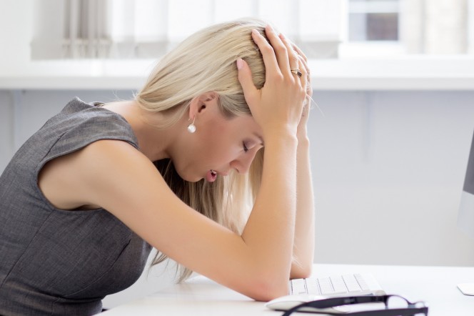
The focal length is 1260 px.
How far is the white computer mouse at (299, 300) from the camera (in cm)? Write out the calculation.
Edges: (264, 305), (326, 297)
Physical span ≈ 8.3 cm
Span in the image = √((326 − 264)² + (305 − 297)²) = 63 px
Distance = focal length × physical span / span in the image = 1260 × 8.3 / 63 = 166.0 cm
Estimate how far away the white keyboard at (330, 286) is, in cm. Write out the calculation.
Edges: (290, 287), (377, 283)
Physical span ≈ 12.6 cm
Span in the image = √((377 − 290)² + (287 − 283)²) = 87 px
Distance = focal length × physical span / span in the image = 1260 × 12.6 / 87 = 182.5 cm
